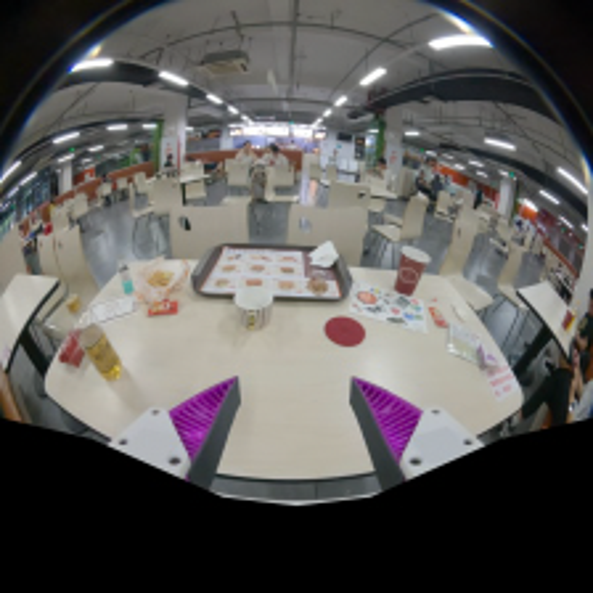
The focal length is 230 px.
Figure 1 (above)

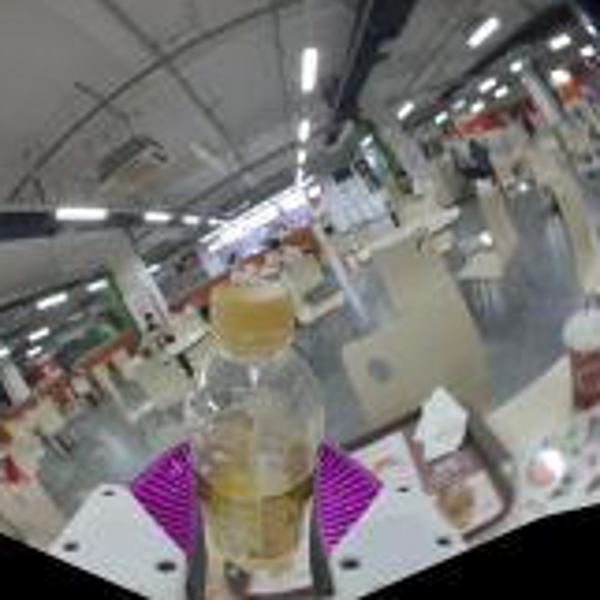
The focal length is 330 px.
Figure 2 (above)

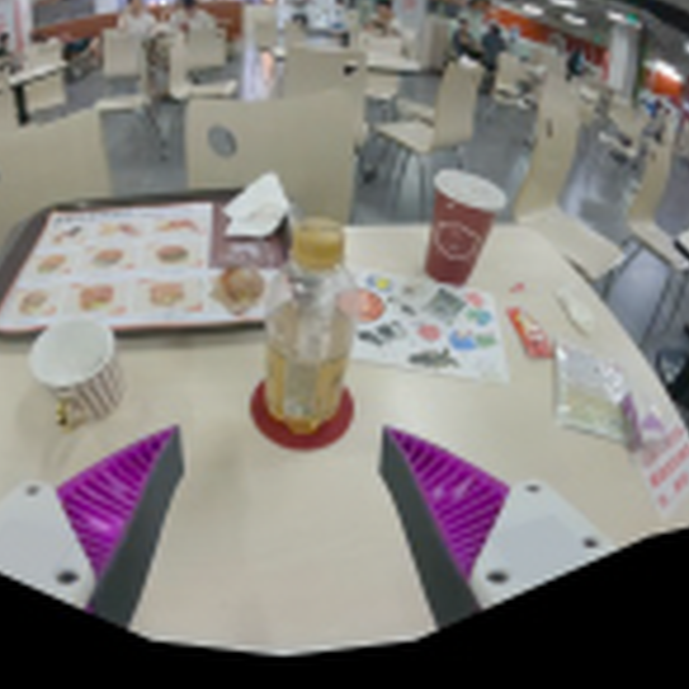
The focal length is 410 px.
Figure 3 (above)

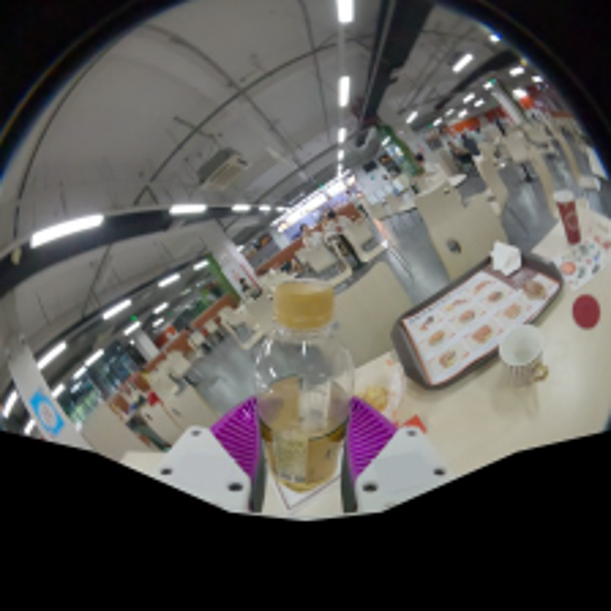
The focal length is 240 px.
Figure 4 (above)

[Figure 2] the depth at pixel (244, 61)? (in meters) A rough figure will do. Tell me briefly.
Approximately 3.43 metres.
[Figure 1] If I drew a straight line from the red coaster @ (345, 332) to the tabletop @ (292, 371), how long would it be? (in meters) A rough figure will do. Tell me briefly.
Close to 0.16 metres.
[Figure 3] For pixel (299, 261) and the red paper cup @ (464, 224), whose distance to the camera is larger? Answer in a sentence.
That would be the red paper cup @ (464, 224).
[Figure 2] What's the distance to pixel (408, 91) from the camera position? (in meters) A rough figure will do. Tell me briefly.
5.59 metres, roughly.
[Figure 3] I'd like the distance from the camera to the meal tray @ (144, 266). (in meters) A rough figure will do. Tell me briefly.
Around 0.45 metres.
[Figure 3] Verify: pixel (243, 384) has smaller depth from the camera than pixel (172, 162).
Yes.
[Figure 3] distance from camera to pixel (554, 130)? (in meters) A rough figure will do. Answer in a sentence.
That's 1.17 metres.
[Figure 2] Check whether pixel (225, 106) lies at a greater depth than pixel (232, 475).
Yes.
